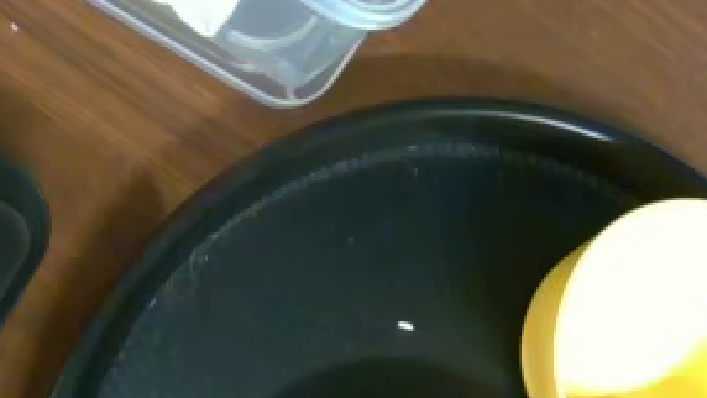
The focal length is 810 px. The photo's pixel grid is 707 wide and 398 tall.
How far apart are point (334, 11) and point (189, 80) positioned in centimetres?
10.7

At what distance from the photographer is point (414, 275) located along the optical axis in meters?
0.340

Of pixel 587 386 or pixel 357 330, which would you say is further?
pixel 587 386

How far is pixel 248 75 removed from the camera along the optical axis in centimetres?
33.2

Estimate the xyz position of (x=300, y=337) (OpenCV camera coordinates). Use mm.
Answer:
(-22, 56, 321)

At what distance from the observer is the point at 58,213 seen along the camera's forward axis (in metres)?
0.302

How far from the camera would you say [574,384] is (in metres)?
0.353

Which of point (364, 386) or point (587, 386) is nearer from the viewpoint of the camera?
point (364, 386)

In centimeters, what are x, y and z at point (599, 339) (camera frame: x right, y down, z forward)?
(10.3, 6.1, 35.9)

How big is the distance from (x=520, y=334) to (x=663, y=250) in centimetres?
6.5

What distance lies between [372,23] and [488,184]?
0.135m

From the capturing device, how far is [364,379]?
0.326m

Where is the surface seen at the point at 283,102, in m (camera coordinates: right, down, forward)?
(-0.030, -0.039, 0.335)

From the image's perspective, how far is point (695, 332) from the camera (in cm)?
36.6

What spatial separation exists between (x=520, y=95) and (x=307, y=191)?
0.109m

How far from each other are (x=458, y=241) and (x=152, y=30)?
154mm

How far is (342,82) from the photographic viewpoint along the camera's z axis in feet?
1.147

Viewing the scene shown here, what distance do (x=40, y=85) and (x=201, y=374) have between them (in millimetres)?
131

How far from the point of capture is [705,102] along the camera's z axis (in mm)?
405

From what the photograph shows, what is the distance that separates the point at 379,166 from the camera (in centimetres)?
34.3
